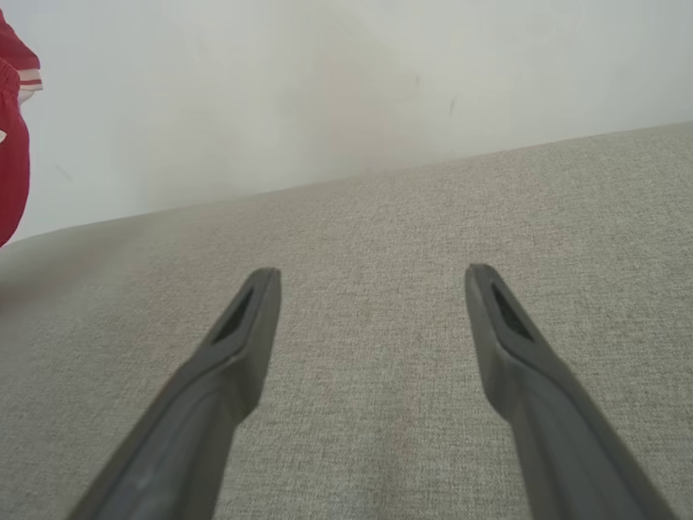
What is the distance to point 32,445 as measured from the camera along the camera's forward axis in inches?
9.20

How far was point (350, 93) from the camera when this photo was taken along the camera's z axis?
49.4 cm

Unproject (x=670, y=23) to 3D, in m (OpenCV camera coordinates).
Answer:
(0.294, -0.214, 0.374)

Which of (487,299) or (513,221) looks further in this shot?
(513,221)

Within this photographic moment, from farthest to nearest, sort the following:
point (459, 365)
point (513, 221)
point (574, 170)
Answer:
point (574, 170)
point (513, 221)
point (459, 365)

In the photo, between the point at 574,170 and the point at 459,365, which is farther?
the point at 574,170

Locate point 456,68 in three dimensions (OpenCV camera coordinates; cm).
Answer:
(11.2, -19.5, 45.0)

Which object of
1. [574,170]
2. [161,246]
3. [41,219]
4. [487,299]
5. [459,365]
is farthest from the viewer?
[41,219]

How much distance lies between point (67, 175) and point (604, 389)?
723 mm

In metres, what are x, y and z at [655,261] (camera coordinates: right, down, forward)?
(0.139, 0.001, 0.195)

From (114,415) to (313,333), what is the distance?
0.329ft

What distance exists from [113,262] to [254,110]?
25.0 centimetres

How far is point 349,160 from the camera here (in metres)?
0.54

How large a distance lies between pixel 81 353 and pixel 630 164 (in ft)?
1.14

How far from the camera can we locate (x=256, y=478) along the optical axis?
7.10 inches

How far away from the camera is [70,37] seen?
54.2cm

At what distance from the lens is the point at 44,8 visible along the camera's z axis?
528mm

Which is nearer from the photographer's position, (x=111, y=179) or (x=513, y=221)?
(x=513, y=221)

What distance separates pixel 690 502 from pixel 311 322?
16.4cm

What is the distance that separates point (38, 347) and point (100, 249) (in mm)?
131

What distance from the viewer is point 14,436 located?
0.795 feet

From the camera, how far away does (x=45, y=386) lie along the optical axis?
10.49 inches

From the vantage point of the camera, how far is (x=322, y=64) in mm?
483
